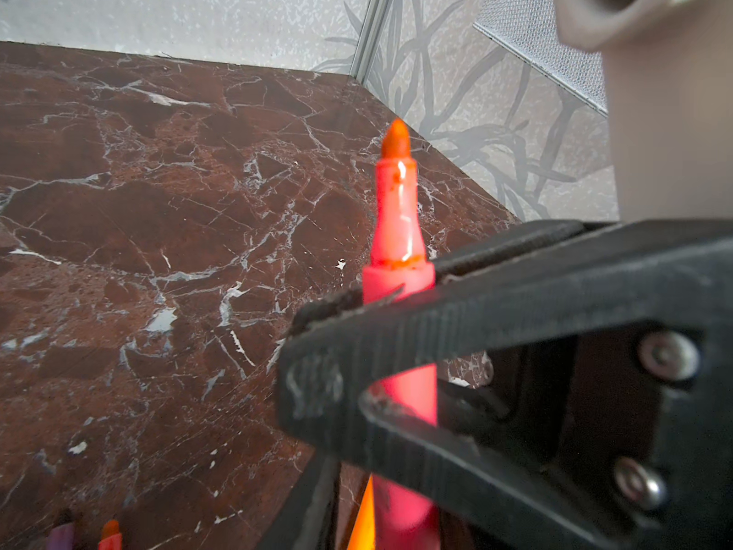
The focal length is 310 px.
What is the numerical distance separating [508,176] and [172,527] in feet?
2.27

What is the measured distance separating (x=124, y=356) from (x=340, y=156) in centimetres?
35.6

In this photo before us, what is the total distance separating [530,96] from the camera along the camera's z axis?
1.835ft

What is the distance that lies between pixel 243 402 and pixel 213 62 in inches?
19.83

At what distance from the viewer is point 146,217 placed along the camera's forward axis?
27.8 centimetres

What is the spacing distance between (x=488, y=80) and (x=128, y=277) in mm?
658

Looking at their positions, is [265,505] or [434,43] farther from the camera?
[434,43]

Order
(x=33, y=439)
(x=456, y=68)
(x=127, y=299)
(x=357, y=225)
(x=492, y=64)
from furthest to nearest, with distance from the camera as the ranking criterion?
(x=456, y=68) > (x=492, y=64) > (x=357, y=225) > (x=127, y=299) > (x=33, y=439)

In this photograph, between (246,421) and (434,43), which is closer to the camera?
(246,421)

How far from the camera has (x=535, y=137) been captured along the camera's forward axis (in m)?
0.58

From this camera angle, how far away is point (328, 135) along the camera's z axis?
491mm

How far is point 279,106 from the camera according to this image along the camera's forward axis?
0.49 meters

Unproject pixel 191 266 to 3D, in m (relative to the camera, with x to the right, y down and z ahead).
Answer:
(-0.142, -0.006, 0.264)

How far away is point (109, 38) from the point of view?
1.414ft

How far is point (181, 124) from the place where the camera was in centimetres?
37.2

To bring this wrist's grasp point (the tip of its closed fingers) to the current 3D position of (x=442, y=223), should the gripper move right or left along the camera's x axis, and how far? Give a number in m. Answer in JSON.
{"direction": "right", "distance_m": 0.109}

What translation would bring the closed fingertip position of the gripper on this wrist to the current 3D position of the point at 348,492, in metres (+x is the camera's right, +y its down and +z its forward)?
(-0.017, 0.081, 0.108)

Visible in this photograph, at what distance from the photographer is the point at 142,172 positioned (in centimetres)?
30.8

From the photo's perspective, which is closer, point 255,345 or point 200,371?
point 200,371

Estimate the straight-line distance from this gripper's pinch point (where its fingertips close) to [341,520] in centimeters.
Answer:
13.5

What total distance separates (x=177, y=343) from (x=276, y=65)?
57.8cm

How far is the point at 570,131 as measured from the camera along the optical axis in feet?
1.76

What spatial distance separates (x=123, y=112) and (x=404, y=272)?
42.5 centimetres

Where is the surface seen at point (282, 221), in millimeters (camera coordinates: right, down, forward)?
(-88, -53, 335)

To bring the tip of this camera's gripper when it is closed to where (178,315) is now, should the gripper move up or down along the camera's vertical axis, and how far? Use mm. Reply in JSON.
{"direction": "up", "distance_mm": 23}

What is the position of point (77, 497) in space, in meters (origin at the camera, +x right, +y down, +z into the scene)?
(-0.142, 0.102, 0.163)

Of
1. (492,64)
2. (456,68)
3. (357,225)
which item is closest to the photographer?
(357,225)
